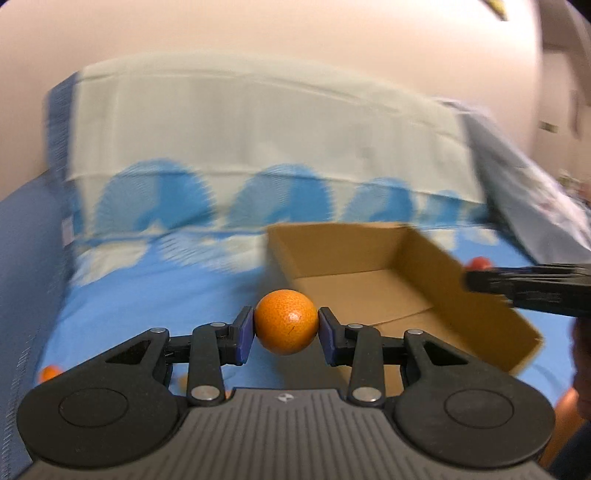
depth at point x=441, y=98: 31.8 inches.
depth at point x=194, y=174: 21.4 inches.
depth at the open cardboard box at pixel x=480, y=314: 13.1 inches.
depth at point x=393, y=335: 14.8 inches.
